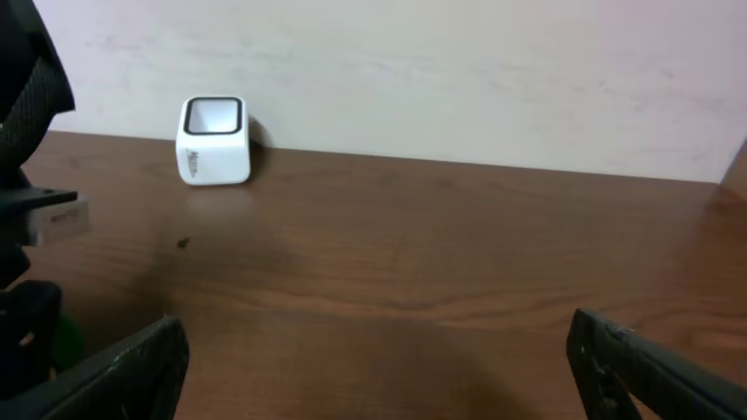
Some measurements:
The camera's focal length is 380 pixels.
Along the approach direction, how far is the scanner near (213, 141) past the fingertips? ~15.0 inches
Where does the scanner near (213, 141) sit laterally compared with the fingertips? Left by 7.7 inches
